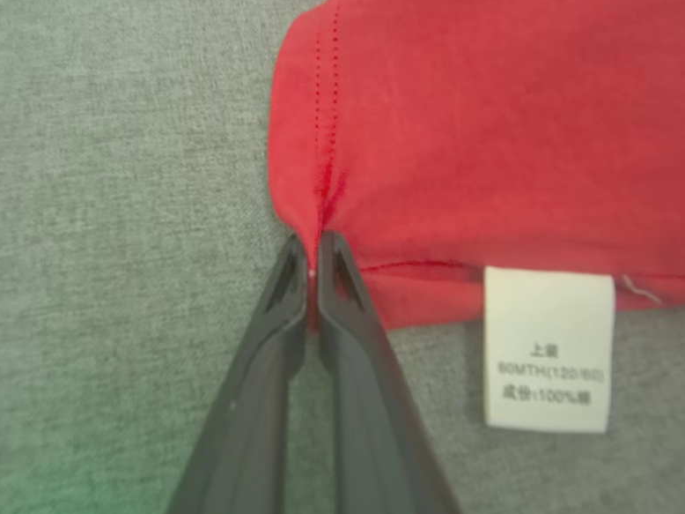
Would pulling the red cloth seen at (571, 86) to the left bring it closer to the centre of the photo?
yes
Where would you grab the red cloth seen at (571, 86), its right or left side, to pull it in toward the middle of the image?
left
